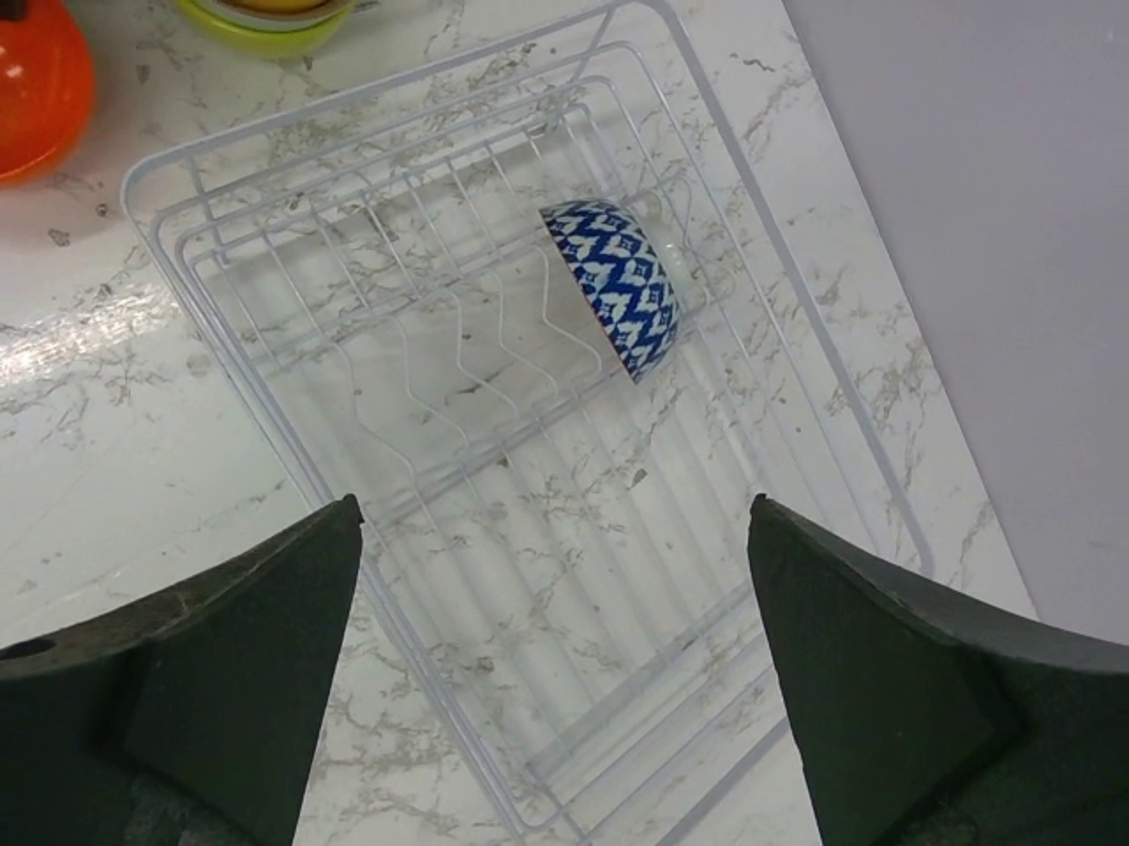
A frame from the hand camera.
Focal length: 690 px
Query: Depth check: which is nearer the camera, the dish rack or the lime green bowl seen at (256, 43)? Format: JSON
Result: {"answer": "lime green bowl"}
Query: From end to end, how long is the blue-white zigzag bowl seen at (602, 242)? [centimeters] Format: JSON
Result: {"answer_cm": 9.5}
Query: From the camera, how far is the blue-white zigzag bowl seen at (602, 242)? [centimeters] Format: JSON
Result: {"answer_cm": 35.3}
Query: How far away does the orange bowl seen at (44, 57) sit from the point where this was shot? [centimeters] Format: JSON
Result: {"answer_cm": 32.7}
